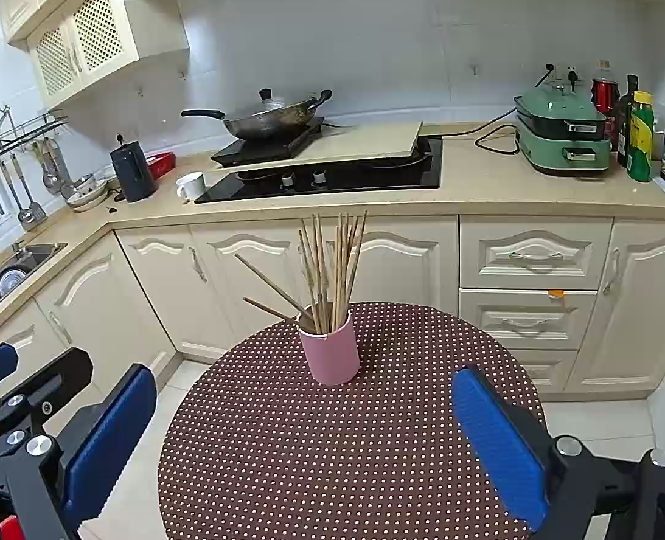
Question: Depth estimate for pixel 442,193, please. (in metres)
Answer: approx. 0.849 metres

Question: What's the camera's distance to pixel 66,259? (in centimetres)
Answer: approx. 103.5 centimetres

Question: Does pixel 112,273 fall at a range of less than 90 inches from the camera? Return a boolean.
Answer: true

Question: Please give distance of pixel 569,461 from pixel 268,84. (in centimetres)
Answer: approx. 150.1 centimetres

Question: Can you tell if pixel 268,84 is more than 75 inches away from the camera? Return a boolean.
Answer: false

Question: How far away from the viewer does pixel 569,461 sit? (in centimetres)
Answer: approx. 6.8 centimetres

